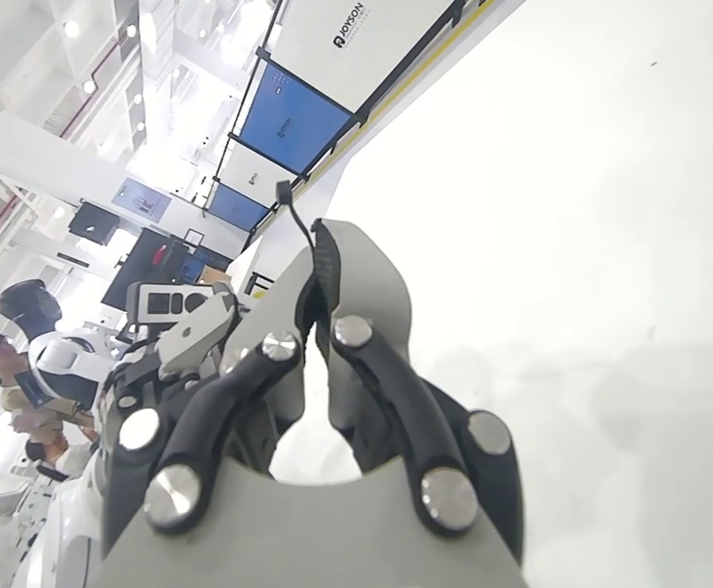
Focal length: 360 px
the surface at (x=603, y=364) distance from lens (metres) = 0.190
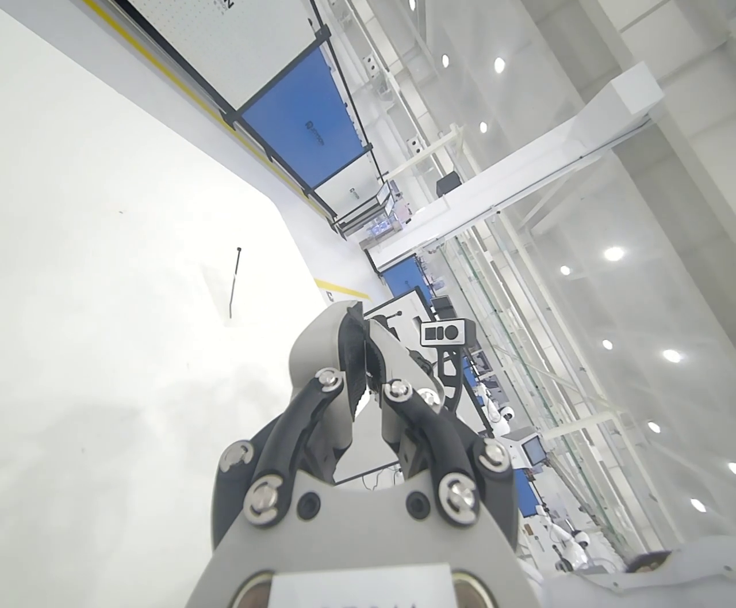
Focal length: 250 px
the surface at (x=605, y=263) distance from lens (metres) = 2.975
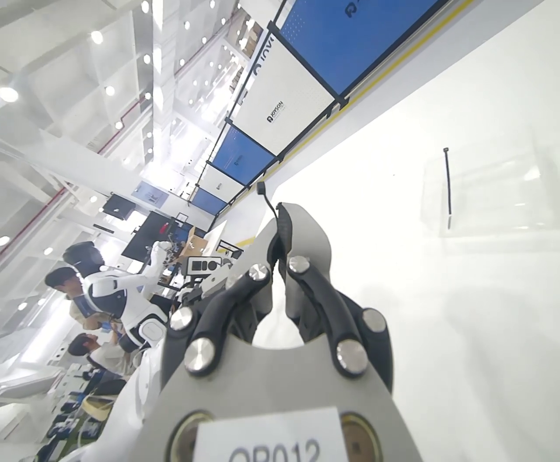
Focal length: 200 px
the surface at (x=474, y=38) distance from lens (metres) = 1.222
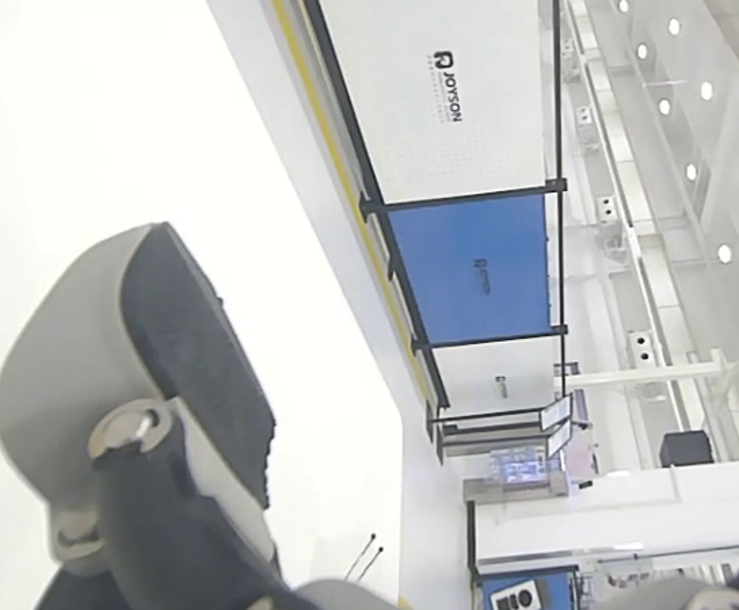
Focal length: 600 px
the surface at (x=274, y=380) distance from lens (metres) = 0.551
